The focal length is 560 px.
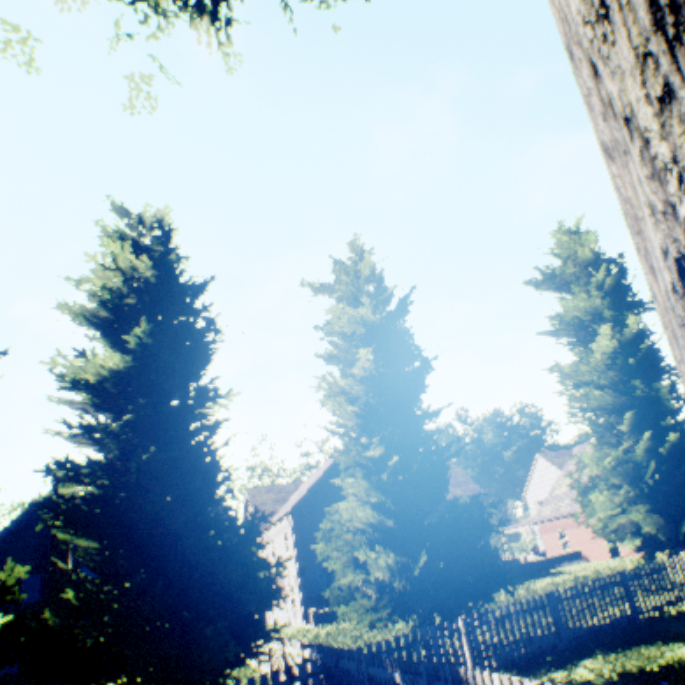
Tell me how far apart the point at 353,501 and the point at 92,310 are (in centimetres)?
805

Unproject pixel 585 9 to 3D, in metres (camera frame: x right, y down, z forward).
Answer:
(0.72, -0.97, 1.59)

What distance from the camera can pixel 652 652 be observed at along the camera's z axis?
407 inches

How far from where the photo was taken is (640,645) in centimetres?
1130

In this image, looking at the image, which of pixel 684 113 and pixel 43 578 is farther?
pixel 43 578

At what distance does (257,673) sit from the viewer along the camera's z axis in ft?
64.3

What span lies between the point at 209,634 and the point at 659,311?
35.2ft

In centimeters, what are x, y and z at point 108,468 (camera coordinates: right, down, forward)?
(-471, 259, 1208)

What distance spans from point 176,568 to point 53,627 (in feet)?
7.31

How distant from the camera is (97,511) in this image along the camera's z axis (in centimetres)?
1171

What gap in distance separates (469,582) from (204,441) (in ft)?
25.3

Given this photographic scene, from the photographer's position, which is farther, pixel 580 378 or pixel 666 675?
pixel 580 378

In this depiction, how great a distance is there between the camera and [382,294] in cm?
1836

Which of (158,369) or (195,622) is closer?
(195,622)

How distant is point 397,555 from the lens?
46.2 ft

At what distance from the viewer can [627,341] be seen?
62.0 feet

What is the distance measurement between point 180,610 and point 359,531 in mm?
4813

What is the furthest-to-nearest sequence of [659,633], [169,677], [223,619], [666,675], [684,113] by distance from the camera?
[659,633]
[223,619]
[169,677]
[666,675]
[684,113]

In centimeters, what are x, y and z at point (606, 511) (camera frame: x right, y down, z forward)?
(887, 570, 1784)

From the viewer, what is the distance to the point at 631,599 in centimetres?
1335

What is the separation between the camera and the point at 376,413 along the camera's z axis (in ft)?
50.3

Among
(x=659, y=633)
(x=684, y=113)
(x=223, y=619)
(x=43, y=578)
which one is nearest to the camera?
(x=684, y=113)

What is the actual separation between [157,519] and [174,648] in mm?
2385
